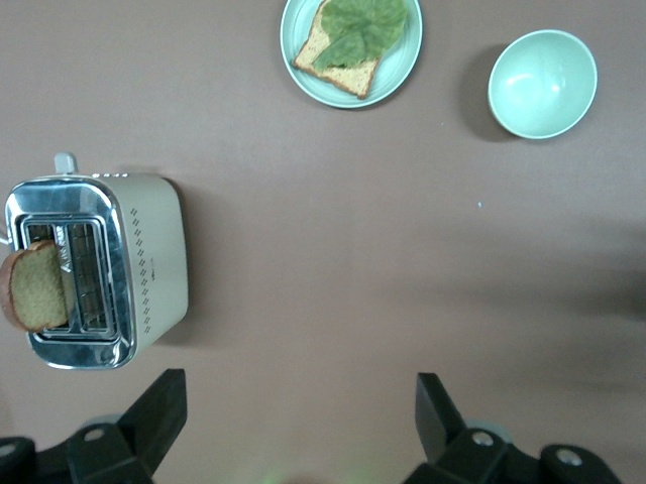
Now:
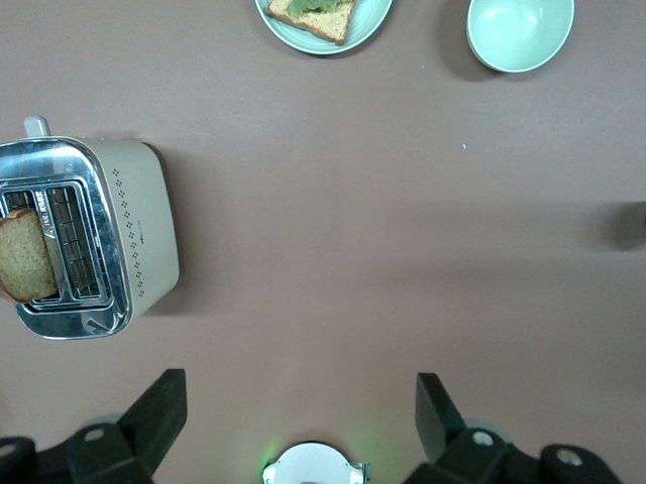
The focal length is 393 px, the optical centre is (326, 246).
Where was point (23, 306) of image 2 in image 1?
[34, 334]
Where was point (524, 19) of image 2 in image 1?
[546, 87]
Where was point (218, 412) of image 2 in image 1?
[214, 447]
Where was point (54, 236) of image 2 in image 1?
[69, 269]
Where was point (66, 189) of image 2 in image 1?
[85, 224]
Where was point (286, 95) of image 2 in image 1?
[305, 142]
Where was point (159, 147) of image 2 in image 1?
[180, 183]
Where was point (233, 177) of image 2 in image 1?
[248, 218]
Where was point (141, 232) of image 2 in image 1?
[153, 269]
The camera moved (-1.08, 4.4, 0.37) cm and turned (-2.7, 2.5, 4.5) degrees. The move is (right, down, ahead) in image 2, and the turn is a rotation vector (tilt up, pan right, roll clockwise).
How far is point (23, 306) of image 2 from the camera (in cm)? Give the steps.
In image 1: (34, 334)
Lens distortion: small
Without the rotation = (34, 334) rotated by (2.7, -2.5, -4.5) degrees = (17, 341)
Shift in y = 341 − 306 = 35 px
Pixels from centre = 341 − 246 = 95 px
Depth = (focal length × move down − pixels from centre × move ahead) ÷ shift = (393 × 4.4 − 95 × 0.37) ÷ 35 = (1729.2 − 35.15) ÷ 35 = 1694.05 ÷ 35 = 48.4 cm
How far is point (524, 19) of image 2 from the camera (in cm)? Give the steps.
In image 1: (546, 87)
Lens distortion: small
Without the rotation = (546, 87) rotated by (2.7, -2.5, -4.5) degrees = (515, 53)
Shift in y = 53 − 19 = 34 px
Pixels from centre = 53 − 246 = -193 px
Depth = (focal length × move down − pixels from centre × move ahead) ÷ shift = (393 × 4.4 − (-193) × 0.37) ÷ 34 = (1729.2 − (-71.41)) ÷ 34 = 1800.61 ÷ 34 = 53.0 cm
